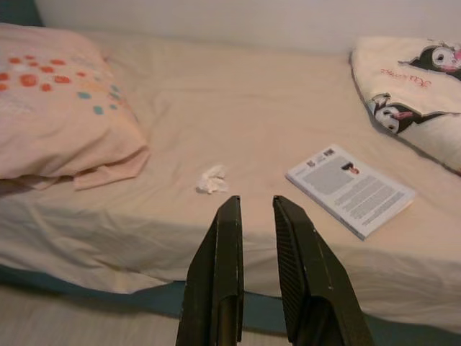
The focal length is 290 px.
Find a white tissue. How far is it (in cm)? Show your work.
Location: (212, 182)
Edge pixels: (198, 181), (223, 178)
Span in the image = sqrt((223 - 198)^2 + (181 - 178)^2) = 25 px
Real span: about 5.1 cm
Depth = focal length * real span / span in the image = 290 * 5.1 / 25 = 59.2 cm
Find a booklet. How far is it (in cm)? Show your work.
Location: (354, 192)
Edge pixels: (315, 155), (390, 217)
Span in the image = sqrt((390 - 315)^2 + (217 - 155)^2) = 97 px
Real span: about 19.3 cm
Depth = focal length * real span / span in the image = 290 * 19.3 / 97 = 57.7 cm
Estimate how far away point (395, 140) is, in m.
0.710
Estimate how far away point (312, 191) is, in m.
0.564
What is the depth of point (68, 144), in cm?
53.6
